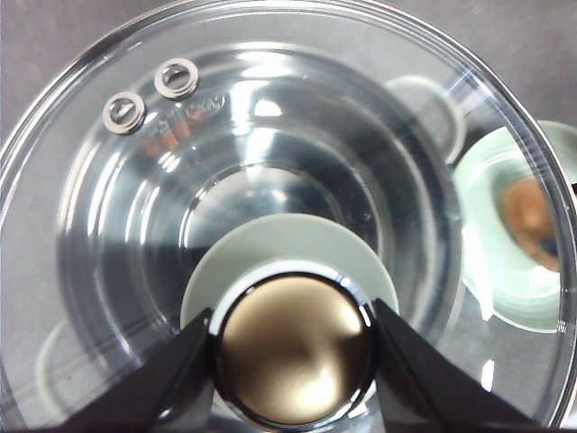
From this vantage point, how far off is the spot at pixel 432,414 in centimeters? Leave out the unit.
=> 6.3
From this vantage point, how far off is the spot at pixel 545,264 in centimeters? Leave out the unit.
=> 39.8
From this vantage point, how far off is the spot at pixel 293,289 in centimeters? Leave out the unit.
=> 9.1
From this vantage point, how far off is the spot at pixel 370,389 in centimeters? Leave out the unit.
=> 7.9
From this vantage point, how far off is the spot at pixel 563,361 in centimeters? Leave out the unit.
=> 15.8
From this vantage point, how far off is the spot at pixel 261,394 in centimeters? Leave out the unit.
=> 7.7
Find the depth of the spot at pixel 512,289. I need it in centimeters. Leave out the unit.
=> 39.7
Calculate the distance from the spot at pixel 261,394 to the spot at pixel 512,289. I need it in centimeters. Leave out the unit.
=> 38.5
